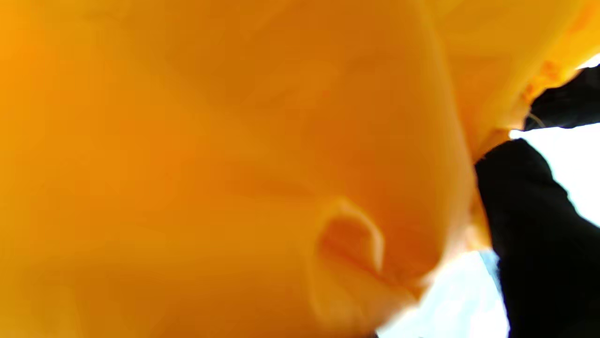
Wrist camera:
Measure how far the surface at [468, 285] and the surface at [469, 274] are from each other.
around 2.8 centimetres

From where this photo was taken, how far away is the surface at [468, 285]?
around 71.0 centimetres

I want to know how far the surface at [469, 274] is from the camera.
around 71.7 centimetres

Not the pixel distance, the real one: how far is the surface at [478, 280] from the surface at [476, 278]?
around 0.6 centimetres

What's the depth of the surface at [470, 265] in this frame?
around 72.3 centimetres

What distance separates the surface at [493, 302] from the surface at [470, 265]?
around 13.5 centimetres

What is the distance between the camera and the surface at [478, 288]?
around 72.0 centimetres

